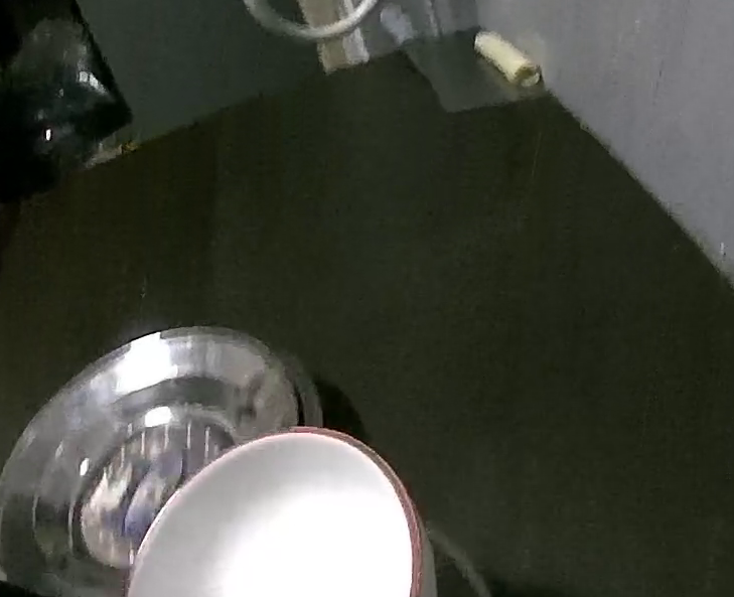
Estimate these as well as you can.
Input: What is the depth value of the spot at [546, 565]? Tell me briefly.
Output: It's roughly 9.8 inches from the lens.
Input: Would you say the spot at [255, 300] lies more than 40 inches from where the camera is? (Y/N)
Output: N.
Input: Would you say the spot at [654, 567] is behind the spot at [36, 283], depth-wise, from the camera's view? (Y/N)
Output: N.
Input: If I'm looking through this camera, how far away is the spot at [250, 249]? Tell me briefly.
Output: Maybe 19.1 inches.
Input: Camera-to-spot at [572, 547] range? Tell me briefly.
Output: 9.9 inches.
Input: Checking: how far is the spot at [268, 162] from my camera right now? Tell me briefly.
Output: The camera is 22.8 inches from the spot at [268, 162].
Input: Estimate, in the real 3D scene, the distance from the spot at [572, 547] to the spot at [654, 567]. Tell me briefly.
Output: Roughly 1.3 inches.
Input: how far between the spot at [268, 162] and the spot at [36, 283]
Tell me briefly.
Output: Best guess: 8.2 inches.
